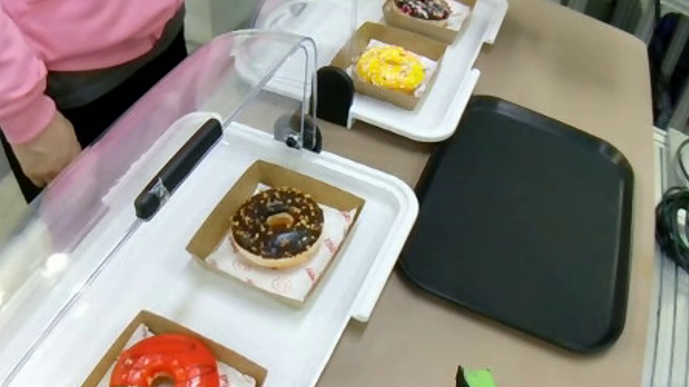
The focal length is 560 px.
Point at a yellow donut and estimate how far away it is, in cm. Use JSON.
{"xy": [392, 68], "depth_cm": 71.7}
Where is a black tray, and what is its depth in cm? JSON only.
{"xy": [520, 239], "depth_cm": 57.9}
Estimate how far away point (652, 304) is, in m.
0.682
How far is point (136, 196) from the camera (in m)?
0.345
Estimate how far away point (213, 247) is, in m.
0.551
